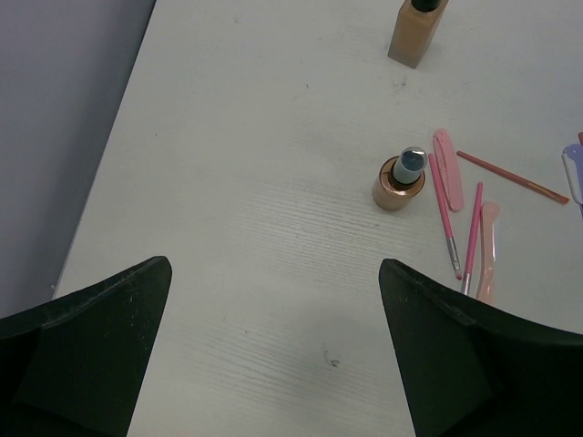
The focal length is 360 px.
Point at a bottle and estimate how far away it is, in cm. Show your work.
Location: (420, 15)
Edges: (397, 19), (433, 35)
Size in the image = √((433 − 397)² + (35 − 19)²) = 39 px
True size ≈ 3.4 cm
Distance from the camera = focal length × true size / size in the image = 360 × 3.4 / 39 = 31.4 cm
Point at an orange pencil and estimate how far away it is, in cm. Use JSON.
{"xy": [490, 167], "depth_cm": 32.3}
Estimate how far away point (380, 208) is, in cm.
33.1
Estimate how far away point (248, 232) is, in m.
0.34
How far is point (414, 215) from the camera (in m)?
0.33
